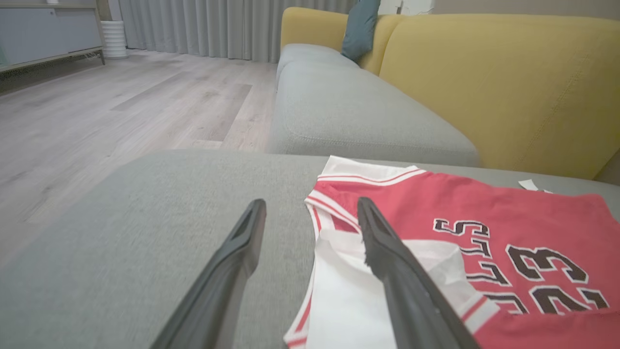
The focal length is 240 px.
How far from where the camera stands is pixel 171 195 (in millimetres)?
276

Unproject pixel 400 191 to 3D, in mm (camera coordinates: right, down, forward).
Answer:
(114, 8, 298)

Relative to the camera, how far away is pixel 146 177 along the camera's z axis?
0.307 meters

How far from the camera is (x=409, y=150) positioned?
58.3 centimetres

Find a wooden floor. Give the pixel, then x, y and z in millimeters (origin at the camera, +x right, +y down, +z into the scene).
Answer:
[97, 111], at (-1239, -429, 1326)

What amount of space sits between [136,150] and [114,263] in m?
1.057

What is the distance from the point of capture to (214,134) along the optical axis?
1.257m

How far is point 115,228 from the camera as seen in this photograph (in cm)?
23.0

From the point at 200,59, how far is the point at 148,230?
11.201ft

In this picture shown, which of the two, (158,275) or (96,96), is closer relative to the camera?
(158,275)

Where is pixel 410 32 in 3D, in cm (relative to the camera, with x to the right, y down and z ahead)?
(48.6, -74.3, 113.0)

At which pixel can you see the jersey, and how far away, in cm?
[484,218], 27.9 cm

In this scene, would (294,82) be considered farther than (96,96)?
No

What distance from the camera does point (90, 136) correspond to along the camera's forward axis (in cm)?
107.8

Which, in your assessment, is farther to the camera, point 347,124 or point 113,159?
point 113,159

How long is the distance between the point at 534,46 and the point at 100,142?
1594 mm

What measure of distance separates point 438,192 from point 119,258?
35.1 centimetres

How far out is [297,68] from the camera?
1167 mm

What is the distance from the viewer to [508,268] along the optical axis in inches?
8.78
